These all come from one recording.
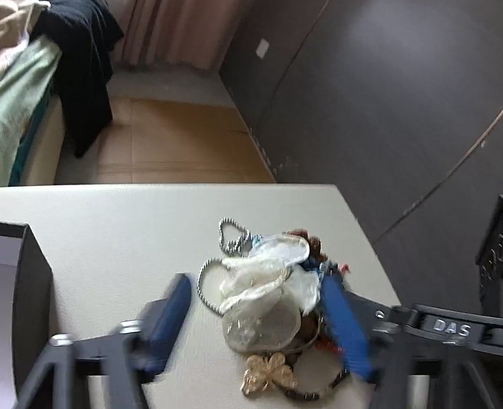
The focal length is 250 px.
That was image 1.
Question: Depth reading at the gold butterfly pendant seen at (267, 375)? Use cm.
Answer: 14.9

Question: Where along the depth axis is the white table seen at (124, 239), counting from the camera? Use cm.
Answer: 17.7

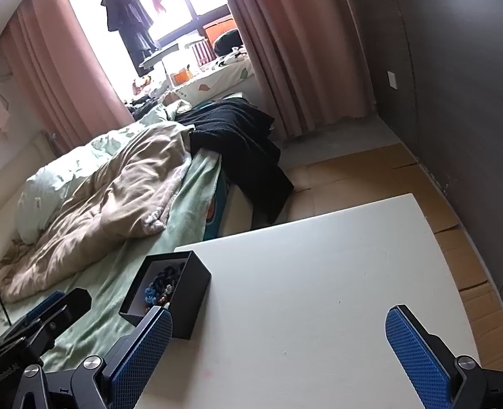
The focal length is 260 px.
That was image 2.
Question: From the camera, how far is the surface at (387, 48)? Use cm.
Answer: 93.7

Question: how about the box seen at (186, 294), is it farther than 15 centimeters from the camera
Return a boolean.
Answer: True

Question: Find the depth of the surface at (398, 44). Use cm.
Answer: 79.9

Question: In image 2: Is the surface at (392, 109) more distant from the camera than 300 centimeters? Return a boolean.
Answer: False

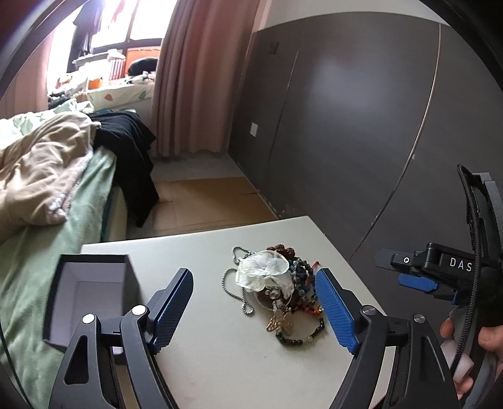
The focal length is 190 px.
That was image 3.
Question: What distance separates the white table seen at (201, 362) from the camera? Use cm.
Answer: 16.0

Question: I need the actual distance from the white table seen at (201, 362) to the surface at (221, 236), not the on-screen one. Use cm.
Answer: 19.9

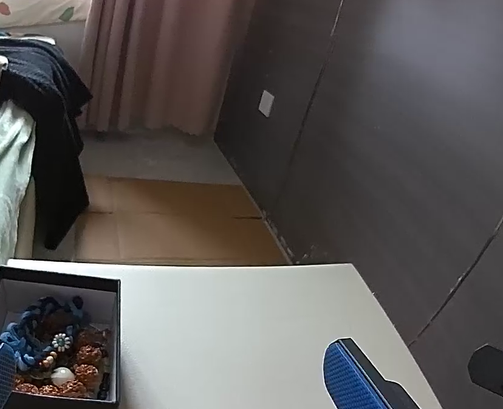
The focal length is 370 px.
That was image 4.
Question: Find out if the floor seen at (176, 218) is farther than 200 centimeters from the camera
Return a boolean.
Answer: False

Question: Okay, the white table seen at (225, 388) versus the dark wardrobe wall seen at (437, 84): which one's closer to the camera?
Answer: white table

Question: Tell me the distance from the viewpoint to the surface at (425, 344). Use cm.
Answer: 73.6

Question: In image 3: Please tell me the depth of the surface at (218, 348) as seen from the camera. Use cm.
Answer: 17.8

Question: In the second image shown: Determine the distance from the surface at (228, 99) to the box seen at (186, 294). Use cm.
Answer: 116.4

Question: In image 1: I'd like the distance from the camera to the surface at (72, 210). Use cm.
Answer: 17.0

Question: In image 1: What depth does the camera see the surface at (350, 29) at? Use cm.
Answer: 63.9

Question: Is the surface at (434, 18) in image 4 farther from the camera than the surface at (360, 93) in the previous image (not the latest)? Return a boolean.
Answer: True

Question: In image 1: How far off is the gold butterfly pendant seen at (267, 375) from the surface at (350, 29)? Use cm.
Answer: 91.8

